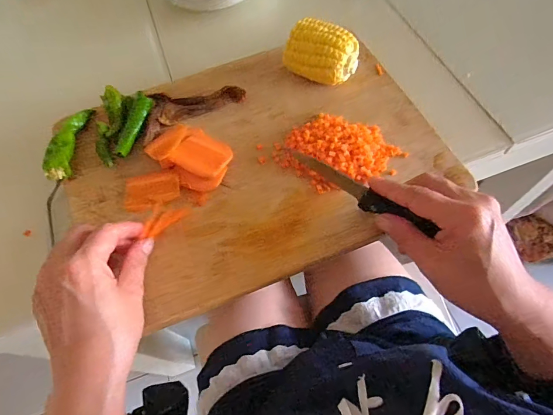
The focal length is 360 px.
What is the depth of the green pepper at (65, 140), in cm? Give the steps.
Edges: (84, 109), (58, 181)
Actual size ≈ 7.5 cm
Size in the image = √((84 - 58)² + (181 - 109)²) = 77 px
Distance from the camera = focal length · actual size / size in the image = 360 · 7.5 / 77 = 35.1 cm
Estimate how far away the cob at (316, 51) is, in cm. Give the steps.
Edges: (286, 41), (358, 63)
Actual size ≈ 7.7 cm
Size in the image = √((358 - 286)² + (63 - 41)²) = 75 px
Distance from the camera = focal length · actual size / size in the image = 360 · 7.7 / 75 = 37.0 cm
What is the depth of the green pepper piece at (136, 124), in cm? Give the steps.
Edges: (145, 94), (116, 155)
Actual size ≈ 6.6 cm
Size in the image = √((145 - 116)² + (155 - 94)²) = 68 px
Distance from the camera = focal length · actual size / size in the image = 360 · 6.6 / 68 = 34.9 cm
